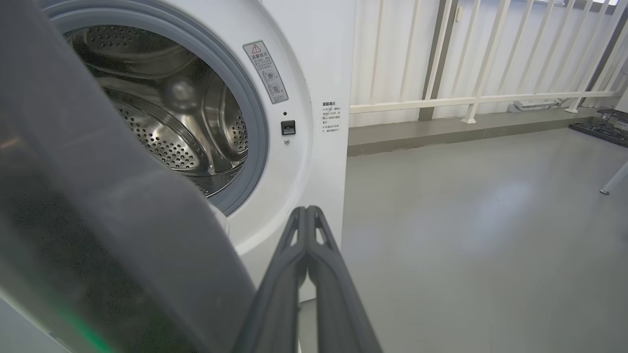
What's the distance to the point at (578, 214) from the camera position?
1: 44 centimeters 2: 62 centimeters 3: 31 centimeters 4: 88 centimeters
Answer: 4: 88 centimeters
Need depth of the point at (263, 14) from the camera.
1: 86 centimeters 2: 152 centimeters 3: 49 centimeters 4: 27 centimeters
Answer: 4: 27 centimeters
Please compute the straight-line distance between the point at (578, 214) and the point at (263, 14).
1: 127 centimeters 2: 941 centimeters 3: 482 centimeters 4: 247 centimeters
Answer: 1: 127 centimeters
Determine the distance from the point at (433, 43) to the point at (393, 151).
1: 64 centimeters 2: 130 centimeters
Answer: 1: 64 centimeters
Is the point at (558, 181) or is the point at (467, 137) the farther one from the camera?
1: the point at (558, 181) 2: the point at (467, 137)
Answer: 2: the point at (467, 137)
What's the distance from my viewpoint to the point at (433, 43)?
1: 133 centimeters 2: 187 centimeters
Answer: 1: 133 centimeters
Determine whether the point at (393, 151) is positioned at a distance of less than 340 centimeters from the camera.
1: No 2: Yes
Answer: 2: Yes
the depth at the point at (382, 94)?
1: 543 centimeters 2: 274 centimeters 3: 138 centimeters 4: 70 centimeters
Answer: 3: 138 centimeters
